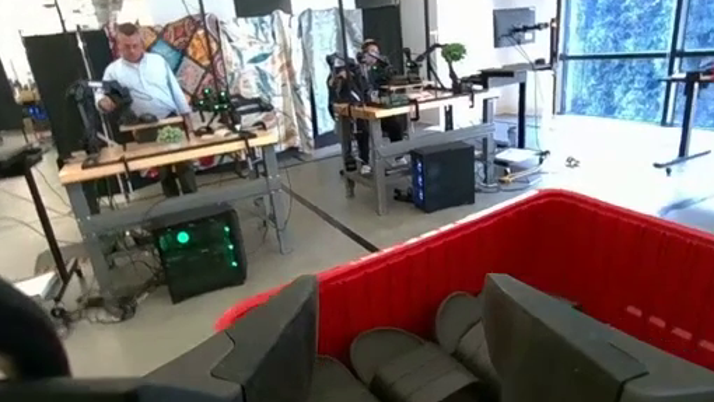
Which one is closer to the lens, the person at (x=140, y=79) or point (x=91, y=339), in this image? Point (x=91, y=339)
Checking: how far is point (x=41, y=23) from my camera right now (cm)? 372.5 cm
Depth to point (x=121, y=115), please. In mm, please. 3078 mm
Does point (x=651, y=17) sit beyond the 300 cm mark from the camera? Yep
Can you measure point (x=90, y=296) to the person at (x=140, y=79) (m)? 1.549 m
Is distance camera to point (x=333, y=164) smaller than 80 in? Nope
